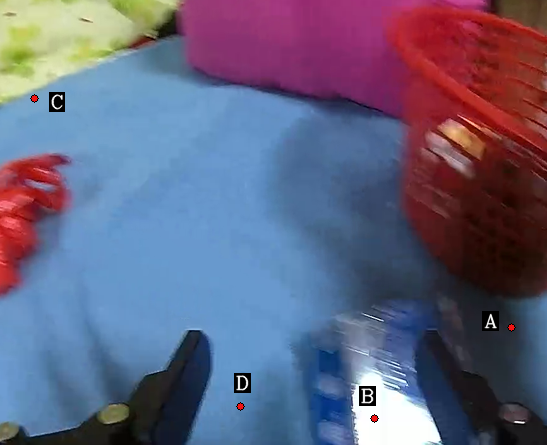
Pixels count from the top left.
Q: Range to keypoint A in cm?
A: 21.0
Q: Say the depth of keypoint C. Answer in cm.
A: 52.0
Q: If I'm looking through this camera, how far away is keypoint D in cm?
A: 18.9
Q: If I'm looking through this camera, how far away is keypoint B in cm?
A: 13.7
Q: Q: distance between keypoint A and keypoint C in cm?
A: 67.9
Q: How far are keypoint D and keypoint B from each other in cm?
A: 8.0
